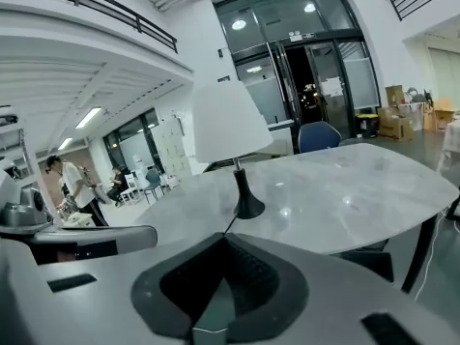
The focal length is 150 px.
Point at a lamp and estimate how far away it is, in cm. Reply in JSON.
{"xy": [233, 123], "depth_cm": 31.3}
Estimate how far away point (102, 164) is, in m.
4.604
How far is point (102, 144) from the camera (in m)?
4.506
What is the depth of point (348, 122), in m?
2.833
